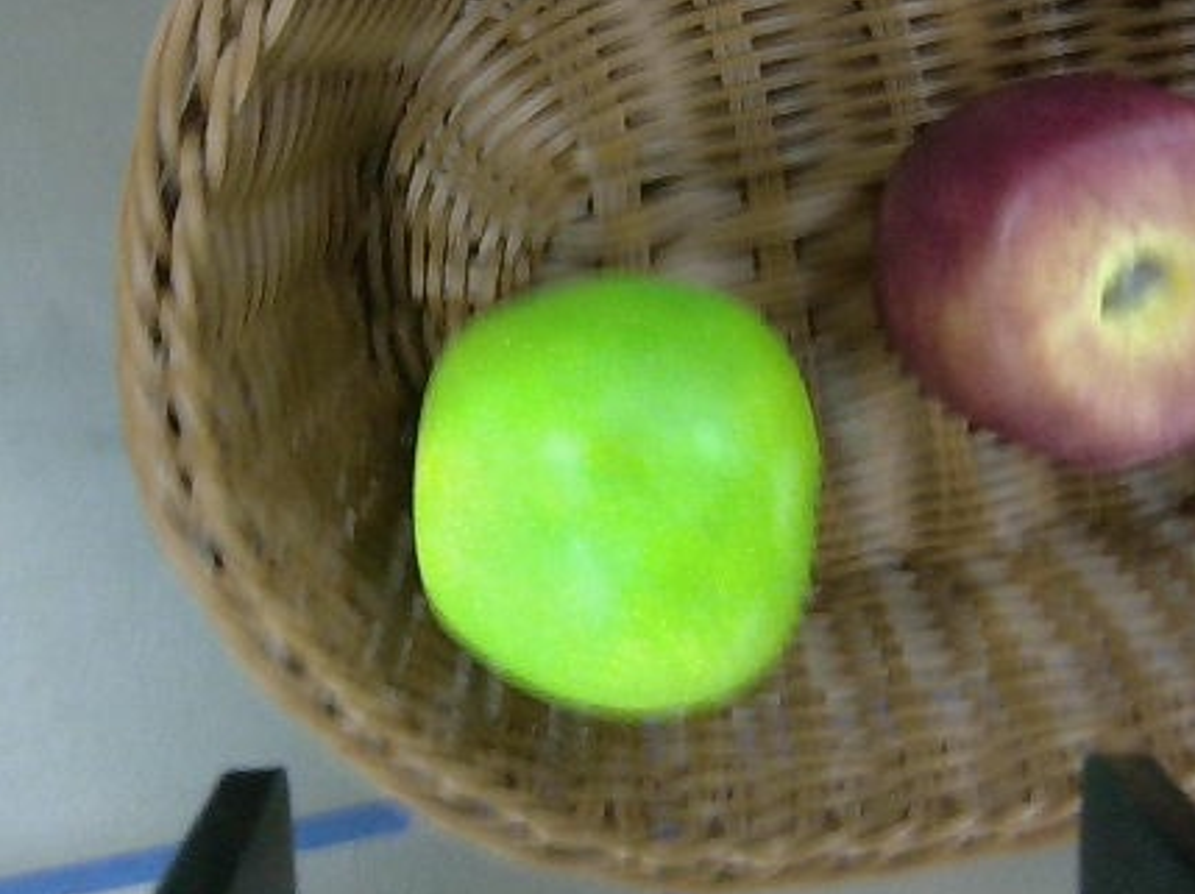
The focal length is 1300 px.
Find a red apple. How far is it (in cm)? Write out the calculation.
Location: (1098, 243)
Opposite edges: (1036, 448), (1155, 91)
Size in pixels = sqrt((1155 - 1036)**2 + (448 - 91)**2) = 376 px
Physical size ~ 6.5 cm
Distance = focal length * physical size / size in pixels = 1300 * 6.5 / 376 = 22.5 cm
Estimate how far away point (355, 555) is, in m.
0.263
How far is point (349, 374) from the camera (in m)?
0.279
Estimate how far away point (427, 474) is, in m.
0.241
